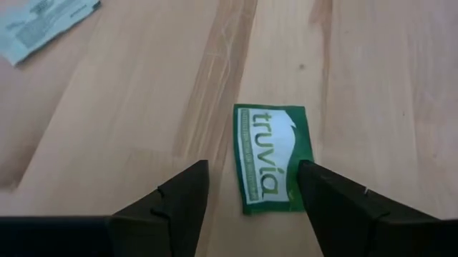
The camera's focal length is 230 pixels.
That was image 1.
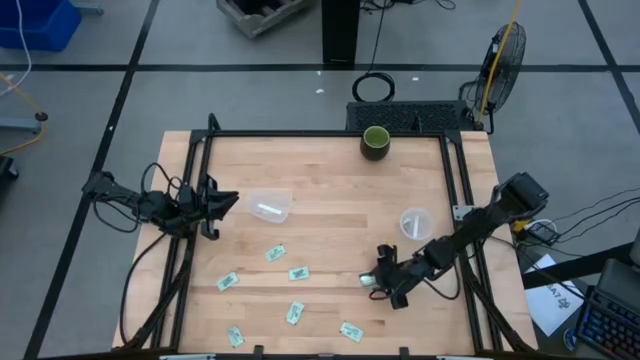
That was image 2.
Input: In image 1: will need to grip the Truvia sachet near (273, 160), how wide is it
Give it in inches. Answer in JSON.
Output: {"estimate_in": 1.4}
